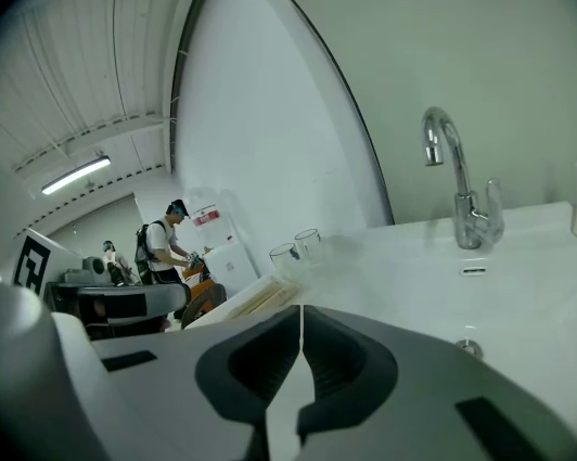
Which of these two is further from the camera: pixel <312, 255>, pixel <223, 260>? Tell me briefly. Pixel <223, 260>, I'd say.
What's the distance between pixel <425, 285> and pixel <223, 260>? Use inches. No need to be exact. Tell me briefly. Best guess: 46 inches.
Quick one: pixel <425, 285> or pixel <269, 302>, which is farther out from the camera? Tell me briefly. Farther: pixel <269, 302>
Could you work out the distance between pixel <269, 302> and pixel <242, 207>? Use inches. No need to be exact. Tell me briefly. Estimated: 31 inches.
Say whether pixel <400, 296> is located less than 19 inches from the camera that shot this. yep
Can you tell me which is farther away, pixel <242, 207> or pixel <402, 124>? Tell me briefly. Pixel <242, 207>, I'd say.
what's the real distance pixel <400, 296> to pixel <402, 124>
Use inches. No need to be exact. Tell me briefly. I get 19 inches.
